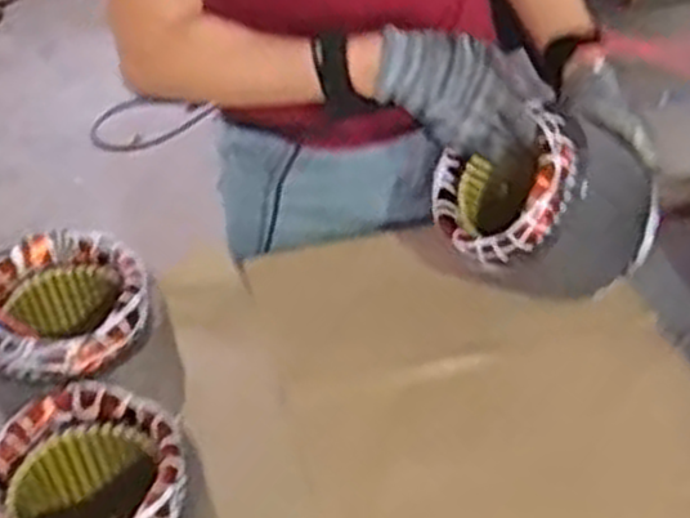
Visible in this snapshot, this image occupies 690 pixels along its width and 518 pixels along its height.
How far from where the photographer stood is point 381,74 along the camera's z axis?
2.837 feet

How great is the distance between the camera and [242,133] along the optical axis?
1062mm

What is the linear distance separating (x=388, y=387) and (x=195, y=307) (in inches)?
9.14

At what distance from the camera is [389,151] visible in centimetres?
103.4

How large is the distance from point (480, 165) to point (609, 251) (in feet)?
0.472

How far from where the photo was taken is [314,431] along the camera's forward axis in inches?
35.60

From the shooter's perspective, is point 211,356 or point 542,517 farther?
point 211,356

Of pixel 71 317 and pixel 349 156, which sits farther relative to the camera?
pixel 349 156

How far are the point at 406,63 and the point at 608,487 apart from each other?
386 mm

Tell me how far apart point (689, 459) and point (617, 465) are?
6.3 centimetres

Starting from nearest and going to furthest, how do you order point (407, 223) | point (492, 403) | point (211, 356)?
point (492, 403)
point (211, 356)
point (407, 223)

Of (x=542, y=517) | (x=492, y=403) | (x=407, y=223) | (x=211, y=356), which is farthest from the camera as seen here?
(x=407, y=223)

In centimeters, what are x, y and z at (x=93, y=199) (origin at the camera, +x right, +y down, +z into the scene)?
(-64.2, -15.1, 264.0)

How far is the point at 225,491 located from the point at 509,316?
0.313 m

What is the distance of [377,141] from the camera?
1023 millimetres

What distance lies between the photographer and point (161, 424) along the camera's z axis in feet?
2.306

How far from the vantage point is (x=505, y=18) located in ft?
3.527

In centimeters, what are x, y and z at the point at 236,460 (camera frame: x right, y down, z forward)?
(-9.6, 17.7, 89.4)

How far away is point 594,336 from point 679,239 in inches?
7.29

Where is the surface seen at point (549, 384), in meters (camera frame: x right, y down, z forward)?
(0.182, 0.112, 0.911)

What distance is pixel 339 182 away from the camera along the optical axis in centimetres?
105.7

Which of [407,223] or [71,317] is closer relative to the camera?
[71,317]

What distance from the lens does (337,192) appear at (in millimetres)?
1064
